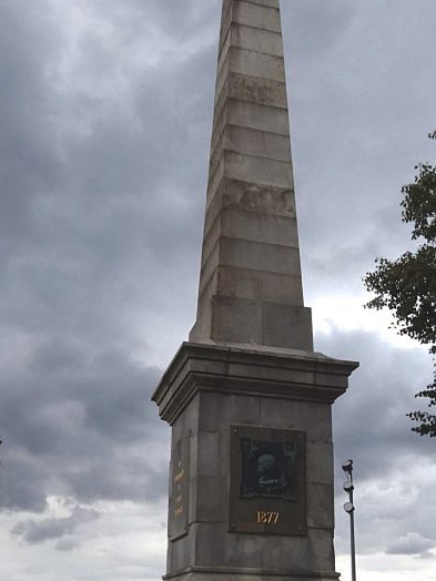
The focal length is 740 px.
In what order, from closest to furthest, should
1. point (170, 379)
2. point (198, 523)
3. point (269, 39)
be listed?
point (198, 523), point (170, 379), point (269, 39)

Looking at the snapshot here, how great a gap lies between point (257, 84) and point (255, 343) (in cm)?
474

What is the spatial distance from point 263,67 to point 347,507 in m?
14.1

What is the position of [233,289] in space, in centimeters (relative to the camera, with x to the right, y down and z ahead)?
(24, 2, 1146)

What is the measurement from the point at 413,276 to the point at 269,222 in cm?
386

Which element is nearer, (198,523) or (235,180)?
(198,523)

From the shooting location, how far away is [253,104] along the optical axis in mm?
12999

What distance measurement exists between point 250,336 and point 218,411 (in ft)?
5.00

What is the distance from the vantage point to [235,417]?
10.1m

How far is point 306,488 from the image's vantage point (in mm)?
9913

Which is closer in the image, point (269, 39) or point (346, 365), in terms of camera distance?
point (346, 365)

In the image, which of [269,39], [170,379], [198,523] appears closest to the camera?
[198,523]

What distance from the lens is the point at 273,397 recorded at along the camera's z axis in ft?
34.0

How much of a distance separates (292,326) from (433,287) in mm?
3757

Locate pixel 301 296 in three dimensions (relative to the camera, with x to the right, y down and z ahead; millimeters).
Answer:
(1313, 123, 11720)

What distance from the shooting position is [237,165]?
488 inches

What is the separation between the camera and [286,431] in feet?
33.3

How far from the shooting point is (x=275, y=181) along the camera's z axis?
40.9 ft

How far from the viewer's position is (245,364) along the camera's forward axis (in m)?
10.3

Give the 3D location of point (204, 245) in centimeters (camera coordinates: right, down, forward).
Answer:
(-23, -74, 1311)

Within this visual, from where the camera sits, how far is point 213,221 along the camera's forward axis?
12476 mm

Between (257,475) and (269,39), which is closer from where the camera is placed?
(257,475)

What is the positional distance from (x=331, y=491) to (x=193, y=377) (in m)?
2.53
